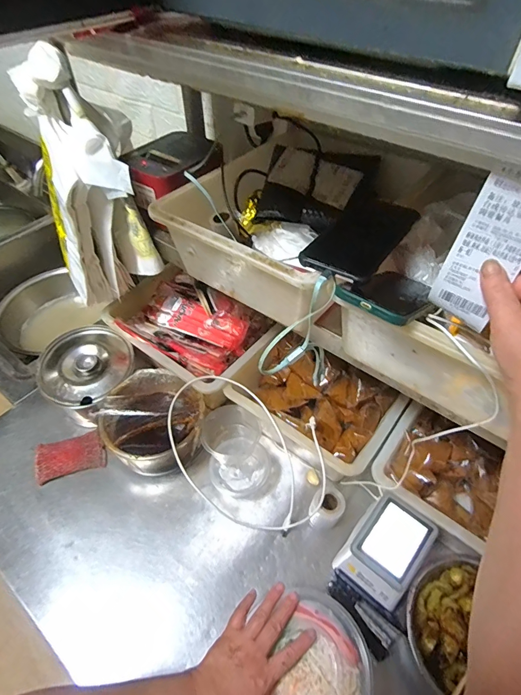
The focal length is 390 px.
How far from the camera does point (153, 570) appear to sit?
1.974 ft

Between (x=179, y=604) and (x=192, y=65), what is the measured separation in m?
0.691

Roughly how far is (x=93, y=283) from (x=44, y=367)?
20.4 centimetres

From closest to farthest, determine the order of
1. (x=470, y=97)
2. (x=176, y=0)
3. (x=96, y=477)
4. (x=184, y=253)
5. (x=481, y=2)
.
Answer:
1. (x=481, y=2)
2. (x=470, y=97)
3. (x=176, y=0)
4. (x=184, y=253)
5. (x=96, y=477)

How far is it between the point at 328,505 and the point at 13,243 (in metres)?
1.216

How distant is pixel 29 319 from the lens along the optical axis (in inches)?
48.19

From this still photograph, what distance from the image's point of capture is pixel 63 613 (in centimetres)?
56.8

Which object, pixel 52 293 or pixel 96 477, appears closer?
pixel 96 477

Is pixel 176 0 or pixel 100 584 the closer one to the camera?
pixel 176 0

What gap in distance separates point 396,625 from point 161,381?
52.6 centimetres

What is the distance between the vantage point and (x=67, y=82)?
54.0cm

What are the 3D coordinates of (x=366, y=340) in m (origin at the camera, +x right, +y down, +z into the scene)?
(0.125, -0.008, 0.458)

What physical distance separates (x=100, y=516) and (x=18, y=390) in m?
0.356

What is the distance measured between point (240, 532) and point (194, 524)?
3.08 inches

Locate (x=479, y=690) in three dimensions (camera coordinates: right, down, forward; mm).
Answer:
(148, 231, 261)

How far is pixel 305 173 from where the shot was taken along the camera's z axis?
2.021ft

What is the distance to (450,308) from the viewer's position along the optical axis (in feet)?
1.167

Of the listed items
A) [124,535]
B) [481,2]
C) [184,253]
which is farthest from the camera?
[124,535]

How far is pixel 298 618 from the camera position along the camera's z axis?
1.641 feet

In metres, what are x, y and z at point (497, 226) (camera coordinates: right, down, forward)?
(0.189, -0.096, 0.309)

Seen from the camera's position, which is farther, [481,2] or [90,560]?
[90,560]

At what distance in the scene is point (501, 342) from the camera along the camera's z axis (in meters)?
0.301

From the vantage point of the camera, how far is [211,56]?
0.369 metres
